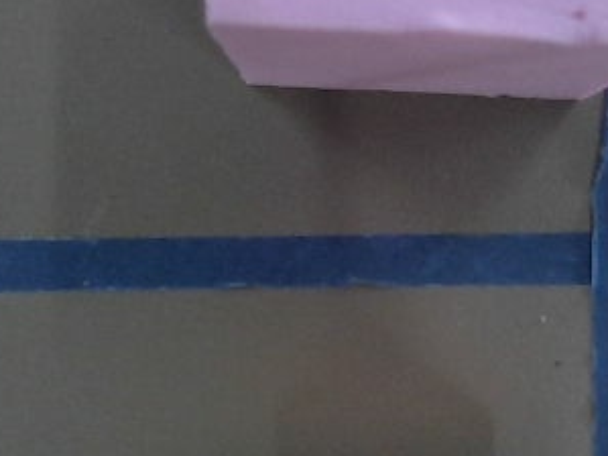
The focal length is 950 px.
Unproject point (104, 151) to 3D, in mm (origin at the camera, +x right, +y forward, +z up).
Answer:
(-37, 175, 14)

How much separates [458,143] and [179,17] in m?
0.056

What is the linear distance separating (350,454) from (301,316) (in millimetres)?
27

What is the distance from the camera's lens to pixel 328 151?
0.571 feet

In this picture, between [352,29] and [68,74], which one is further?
[68,74]

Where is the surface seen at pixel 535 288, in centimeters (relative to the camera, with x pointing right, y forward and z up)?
(4.3, 17.4, -1.1)

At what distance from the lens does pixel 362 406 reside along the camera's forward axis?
0.175m

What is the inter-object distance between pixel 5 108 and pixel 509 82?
0.091 meters

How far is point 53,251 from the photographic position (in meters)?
0.175

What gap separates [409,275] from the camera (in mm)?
174

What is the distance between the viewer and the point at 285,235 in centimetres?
17.4

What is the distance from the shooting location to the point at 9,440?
17.6 centimetres

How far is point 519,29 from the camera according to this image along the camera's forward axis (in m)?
0.115

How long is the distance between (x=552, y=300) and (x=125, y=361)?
8.0 centimetres

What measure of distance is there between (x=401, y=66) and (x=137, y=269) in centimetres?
6.4

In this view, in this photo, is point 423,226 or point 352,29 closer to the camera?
point 352,29

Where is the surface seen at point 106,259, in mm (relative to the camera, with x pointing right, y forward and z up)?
(-36, 175, -6)

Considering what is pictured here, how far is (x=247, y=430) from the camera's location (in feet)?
0.574

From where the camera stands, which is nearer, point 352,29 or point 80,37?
point 352,29

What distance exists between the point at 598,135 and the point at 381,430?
6.8 centimetres

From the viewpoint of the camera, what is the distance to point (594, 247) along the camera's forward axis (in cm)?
17.3
